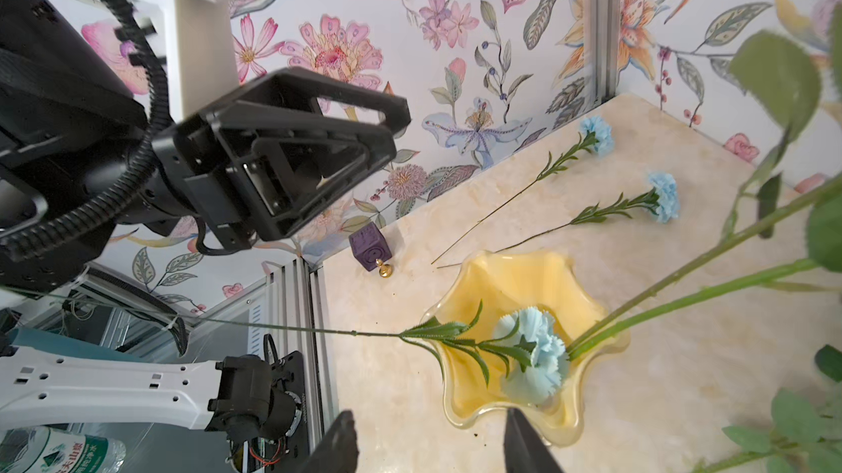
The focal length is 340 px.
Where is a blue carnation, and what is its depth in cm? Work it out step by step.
Location: (665, 186)
Endpoints: (660, 172), (669, 219)
Apparent span = sqrt((669 - 660)**2 + (219 - 172)**2) = 48 px
Physical span ~ 6.3 cm
Distance = focal length * physical span / apparent span = 340 * 6.3 / 48 = 44.6 cm
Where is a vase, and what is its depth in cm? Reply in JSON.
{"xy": [515, 282], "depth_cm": 30.2}
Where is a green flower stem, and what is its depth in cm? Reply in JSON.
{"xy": [618, 328], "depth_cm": 22.2}
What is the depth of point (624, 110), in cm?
63.7
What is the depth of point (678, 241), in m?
0.47
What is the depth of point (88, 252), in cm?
19.5
